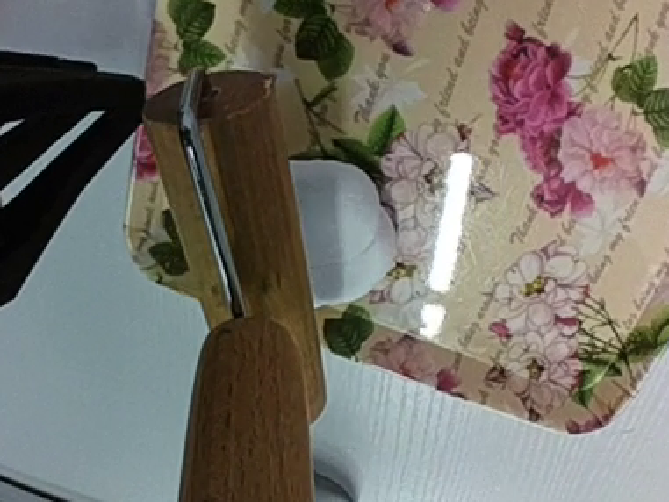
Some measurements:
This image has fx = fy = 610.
The picture puts the wooden rolling pin at column 244, row 388 at a depth of 11.4 cm.
The picture puts the spot at pixel column 162, row 116 at a depth of 12.3 cm.
The picture puts the spot at pixel column 151, row 311 at a depth of 26.3 cm.
The picture puts the spot at pixel column 594, row 320 at a depth of 22.2 cm.
The picture puts the spot at pixel column 510, row 78 at a depth of 19.1 cm.
The picture puts the spot at pixel column 436, row 23 at a depth of 18.9 cm.
